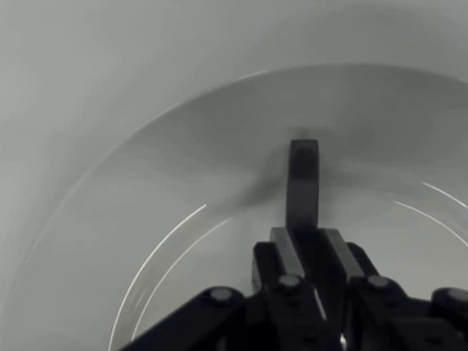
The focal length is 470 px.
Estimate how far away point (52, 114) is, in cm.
19.0
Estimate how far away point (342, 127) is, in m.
0.176
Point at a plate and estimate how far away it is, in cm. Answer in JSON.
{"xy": [80, 231], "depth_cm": 17.3}
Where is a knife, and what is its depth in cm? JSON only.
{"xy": [302, 183], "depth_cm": 17.0}
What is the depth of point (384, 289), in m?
0.123
